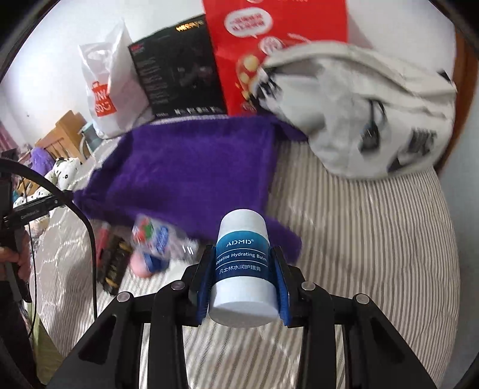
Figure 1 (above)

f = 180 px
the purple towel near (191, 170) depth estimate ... 0.280 meters
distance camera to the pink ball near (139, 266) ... 0.187 meters
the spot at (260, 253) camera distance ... 0.096 meters
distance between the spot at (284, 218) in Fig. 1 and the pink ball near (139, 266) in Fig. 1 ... 0.187 meters
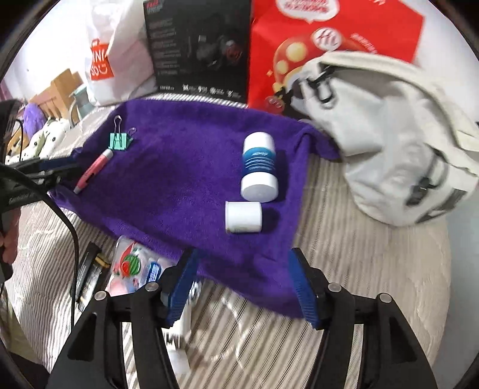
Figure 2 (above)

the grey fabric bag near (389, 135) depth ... 0.121 meters
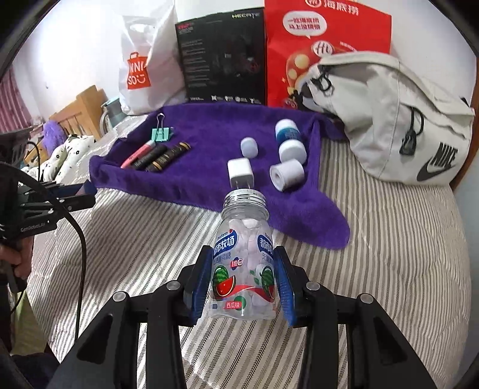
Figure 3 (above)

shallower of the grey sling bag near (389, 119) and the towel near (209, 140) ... the grey sling bag
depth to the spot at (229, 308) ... 0.077 meters
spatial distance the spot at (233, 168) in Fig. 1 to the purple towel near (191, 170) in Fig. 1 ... 0.068 meters
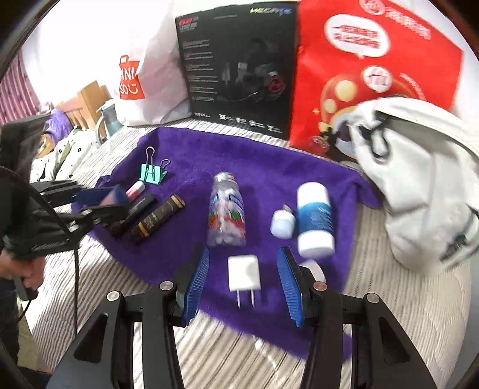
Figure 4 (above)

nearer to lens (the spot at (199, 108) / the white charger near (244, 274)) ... the white charger near (244, 274)
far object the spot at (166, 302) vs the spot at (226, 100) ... the spot at (226, 100)
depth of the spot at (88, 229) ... 0.122 meters
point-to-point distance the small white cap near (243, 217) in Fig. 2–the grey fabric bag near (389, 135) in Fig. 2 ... 0.159 meters
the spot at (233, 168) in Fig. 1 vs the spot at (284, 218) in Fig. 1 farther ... the spot at (233, 168) in Fig. 1
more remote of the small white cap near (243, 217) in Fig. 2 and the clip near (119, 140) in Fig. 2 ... the clip
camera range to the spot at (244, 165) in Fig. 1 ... 0.269 meters
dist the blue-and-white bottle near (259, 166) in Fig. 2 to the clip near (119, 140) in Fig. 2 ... 0.226 meters
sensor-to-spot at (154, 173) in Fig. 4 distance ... 0.248 meters
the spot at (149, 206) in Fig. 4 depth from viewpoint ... 0.224 meters
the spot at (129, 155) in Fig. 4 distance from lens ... 0.253 meters
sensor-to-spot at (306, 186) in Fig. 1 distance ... 0.240 meters
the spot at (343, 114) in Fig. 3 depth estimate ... 0.203 meters
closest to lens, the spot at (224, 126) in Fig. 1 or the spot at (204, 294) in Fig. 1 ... the spot at (204, 294) in Fig. 1
